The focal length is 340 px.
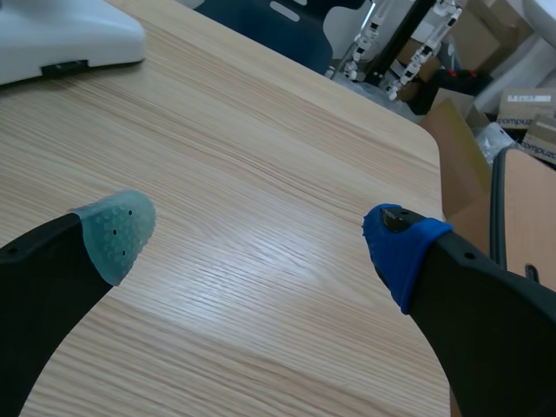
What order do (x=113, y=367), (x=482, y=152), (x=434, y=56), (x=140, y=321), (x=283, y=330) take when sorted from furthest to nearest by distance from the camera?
1. (x=434, y=56)
2. (x=482, y=152)
3. (x=283, y=330)
4. (x=140, y=321)
5. (x=113, y=367)

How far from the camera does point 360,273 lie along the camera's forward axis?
0.348 m

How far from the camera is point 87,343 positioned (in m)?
0.232

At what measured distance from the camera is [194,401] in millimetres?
237

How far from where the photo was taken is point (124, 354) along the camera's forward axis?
23.7cm

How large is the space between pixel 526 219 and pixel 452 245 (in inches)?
20.32

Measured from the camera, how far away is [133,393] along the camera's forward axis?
22.7cm

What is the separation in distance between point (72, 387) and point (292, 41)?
1.119 metres

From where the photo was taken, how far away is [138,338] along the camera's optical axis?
9.64 inches

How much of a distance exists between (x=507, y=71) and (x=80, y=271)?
6.994 feet

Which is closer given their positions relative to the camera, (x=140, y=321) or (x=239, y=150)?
(x=140, y=321)

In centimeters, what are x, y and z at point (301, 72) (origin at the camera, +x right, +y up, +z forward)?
(2.7, 19.5, 49.2)

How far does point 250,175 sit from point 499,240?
13.77 inches

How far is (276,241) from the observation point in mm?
330

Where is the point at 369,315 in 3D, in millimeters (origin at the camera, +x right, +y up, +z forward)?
(83, -105, 326)

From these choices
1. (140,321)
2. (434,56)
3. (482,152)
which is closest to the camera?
(140,321)

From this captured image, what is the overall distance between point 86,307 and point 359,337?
26.4 centimetres

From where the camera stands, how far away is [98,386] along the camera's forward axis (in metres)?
0.222

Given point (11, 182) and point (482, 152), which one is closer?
point (11, 182)

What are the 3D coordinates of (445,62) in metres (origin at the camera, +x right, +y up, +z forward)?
(0.875, 0.778, 1.821)

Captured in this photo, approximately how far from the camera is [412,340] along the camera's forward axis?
32.8cm

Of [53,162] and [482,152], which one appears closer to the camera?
[53,162]

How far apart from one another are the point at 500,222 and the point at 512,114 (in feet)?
4.290
